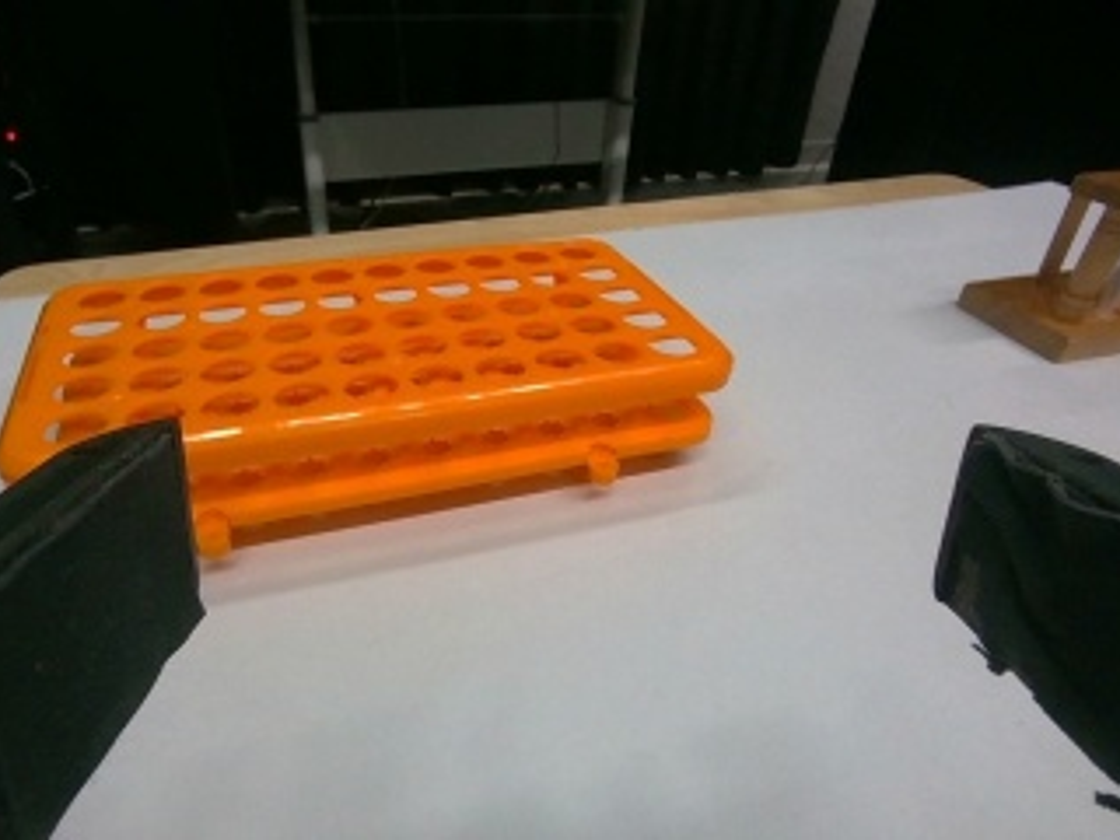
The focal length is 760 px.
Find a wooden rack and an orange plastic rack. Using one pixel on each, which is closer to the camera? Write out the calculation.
Wooden rack: at (1037, 306), depth ≈ 40.1 cm
Orange plastic rack: at (407, 376), depth ≈ 26.1 cm
Comparison: 26.1 < 40.1
Closer to the camera: orange plastic rack
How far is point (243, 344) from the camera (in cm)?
28.1
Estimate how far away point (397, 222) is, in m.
2.127
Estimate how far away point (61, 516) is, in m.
0.067
